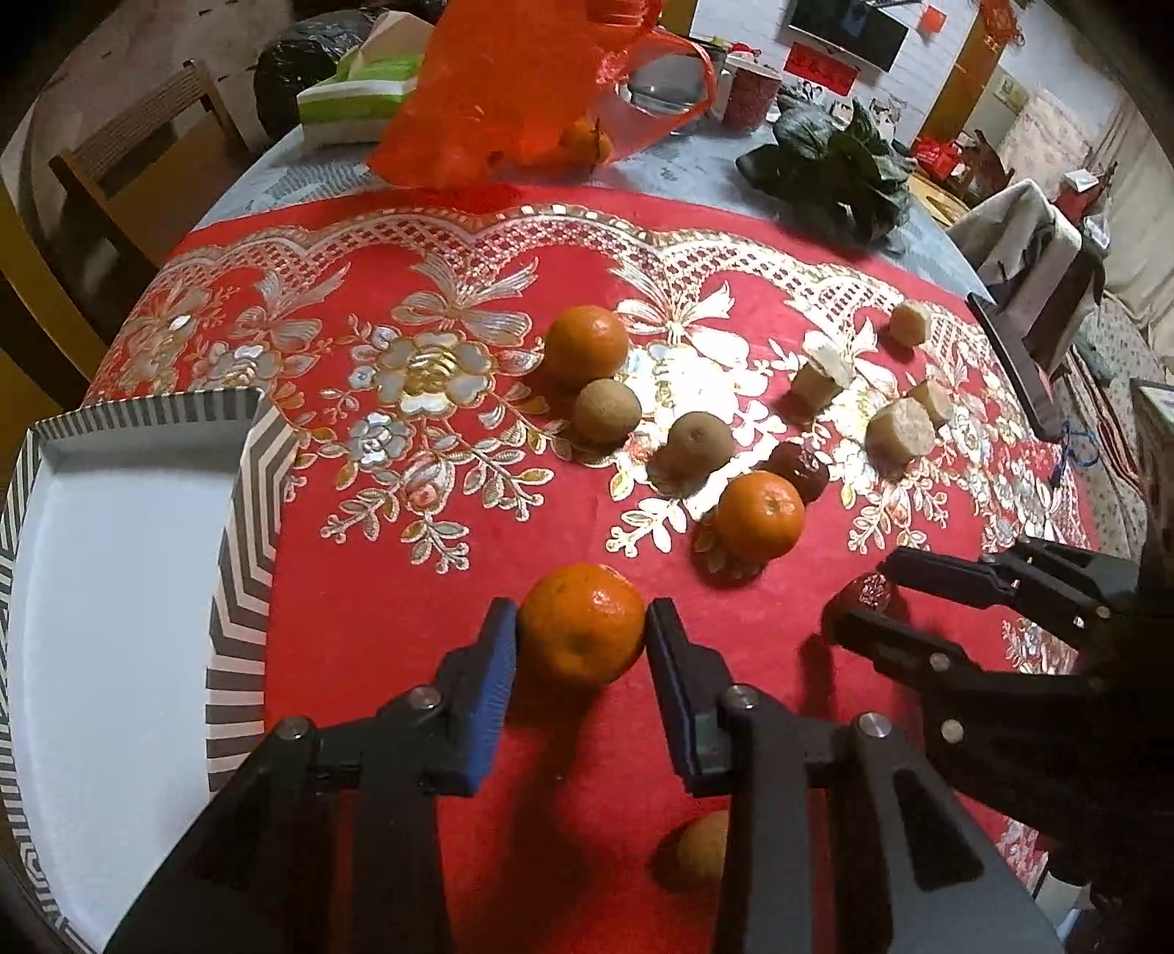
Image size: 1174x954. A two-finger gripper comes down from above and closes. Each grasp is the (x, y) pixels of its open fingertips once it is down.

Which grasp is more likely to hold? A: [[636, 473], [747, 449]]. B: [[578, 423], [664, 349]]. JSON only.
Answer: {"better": "A", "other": "misses"}

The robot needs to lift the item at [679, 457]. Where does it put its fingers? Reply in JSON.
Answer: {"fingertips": [[630, 502], [742, 409]]}

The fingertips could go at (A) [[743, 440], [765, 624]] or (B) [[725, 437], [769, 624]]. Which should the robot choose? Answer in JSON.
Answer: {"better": "A", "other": "blocked"}

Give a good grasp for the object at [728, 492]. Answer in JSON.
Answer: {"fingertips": [[744, 440], [753, 625]]}

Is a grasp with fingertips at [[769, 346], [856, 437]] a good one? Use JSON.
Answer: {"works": true}

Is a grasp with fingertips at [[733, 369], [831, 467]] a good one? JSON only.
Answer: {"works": false, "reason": "misses"}

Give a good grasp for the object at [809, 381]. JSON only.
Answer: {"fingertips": [[779, 360], [846, 423]]}

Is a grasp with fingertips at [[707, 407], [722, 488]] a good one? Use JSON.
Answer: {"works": false, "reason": "misses"}

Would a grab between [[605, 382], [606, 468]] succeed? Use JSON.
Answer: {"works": true}

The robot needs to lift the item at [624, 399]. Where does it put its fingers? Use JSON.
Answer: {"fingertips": [[564, 459], [632, 383]]}

